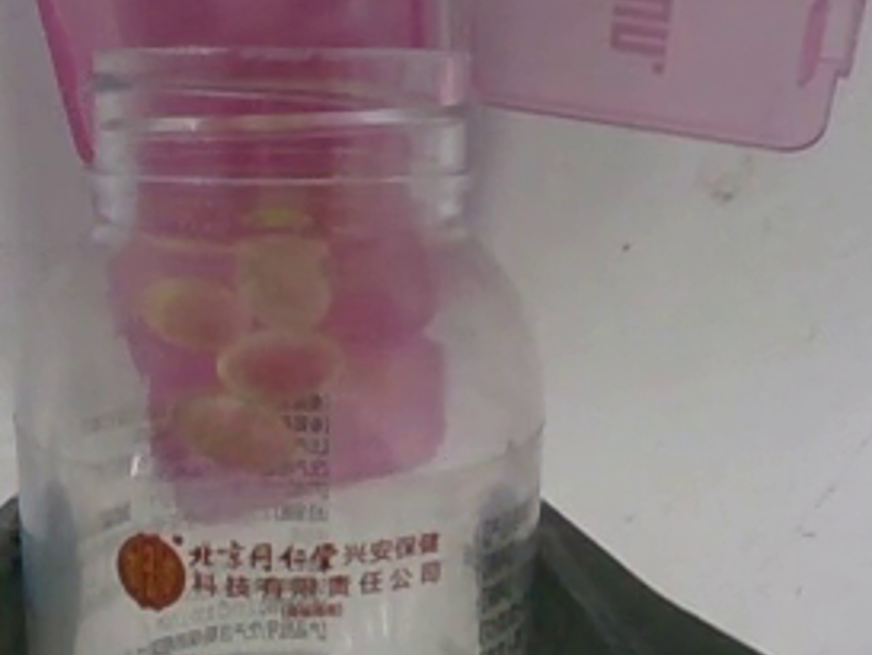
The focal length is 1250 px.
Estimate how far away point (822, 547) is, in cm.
24.7
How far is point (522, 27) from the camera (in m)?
0.134
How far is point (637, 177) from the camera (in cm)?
17.6
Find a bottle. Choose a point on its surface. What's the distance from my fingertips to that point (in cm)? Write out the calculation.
Where the fingertips would meet: pixel (283, 511), depth: about 14.9 cm
Bottle: pixel (279, 372), depth: about 10.3 cm
Ahead = object depth - fingertip depth = 10.3 - 14.9 = -4.6 cm
Right of the fingertips: about 0.0 cm
Down from the fingertips: about -1.7 cm
Straight-line distance = sqrt(ahead^2 + right^2 + down^2) = sqrt((-4.6)^2 + 0.0^2 + (-1.7)^2) = 4.9 cm
